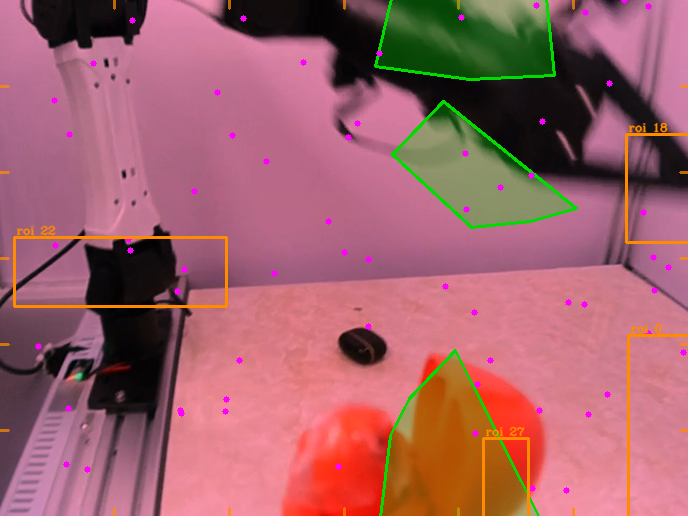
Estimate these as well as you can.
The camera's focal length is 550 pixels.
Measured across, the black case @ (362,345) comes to 5.5cm.
